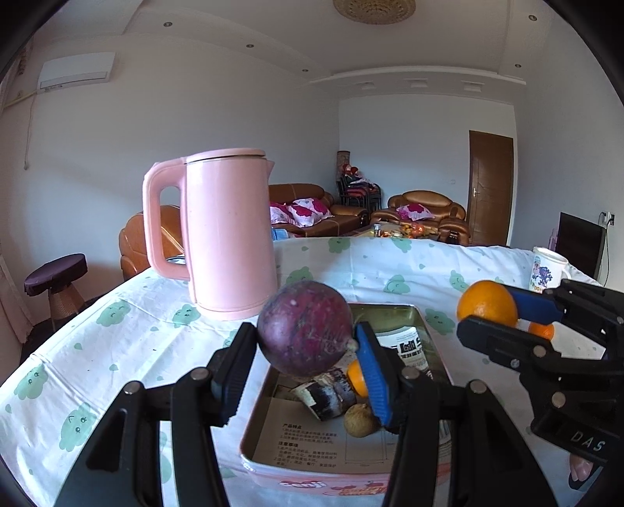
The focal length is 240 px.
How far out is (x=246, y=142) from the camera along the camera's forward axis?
2685mm

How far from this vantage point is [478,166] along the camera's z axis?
308.1 cm

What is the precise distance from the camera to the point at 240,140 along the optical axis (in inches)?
102.64

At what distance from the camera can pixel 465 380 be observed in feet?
0.618

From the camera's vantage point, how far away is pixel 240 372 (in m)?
0.087

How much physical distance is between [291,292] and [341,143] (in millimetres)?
5024

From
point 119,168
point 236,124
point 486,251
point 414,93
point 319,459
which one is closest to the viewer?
point 319,459

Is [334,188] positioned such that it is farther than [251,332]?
Yes

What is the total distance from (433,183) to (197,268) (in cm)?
438.6

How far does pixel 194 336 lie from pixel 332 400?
20.1cm

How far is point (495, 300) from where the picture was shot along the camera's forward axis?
0.096m

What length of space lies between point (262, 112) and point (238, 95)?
0.457m

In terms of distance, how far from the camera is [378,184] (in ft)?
13.853

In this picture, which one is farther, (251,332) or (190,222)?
(190,222)

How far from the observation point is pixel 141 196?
5.932ft

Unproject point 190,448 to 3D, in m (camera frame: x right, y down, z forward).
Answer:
(-0.030, 0.047, 0.043)

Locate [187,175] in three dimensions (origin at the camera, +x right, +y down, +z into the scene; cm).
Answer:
(-14.9, -11.6, 26.0)

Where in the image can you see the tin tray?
(254, 441)
